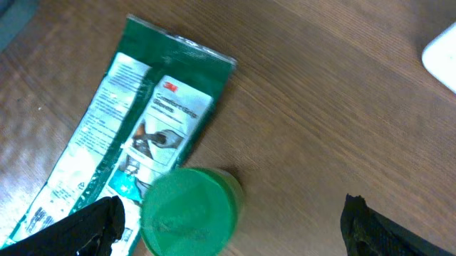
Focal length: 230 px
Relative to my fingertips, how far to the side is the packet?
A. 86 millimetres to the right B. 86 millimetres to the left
B
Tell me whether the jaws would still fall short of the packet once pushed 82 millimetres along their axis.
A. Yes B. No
A
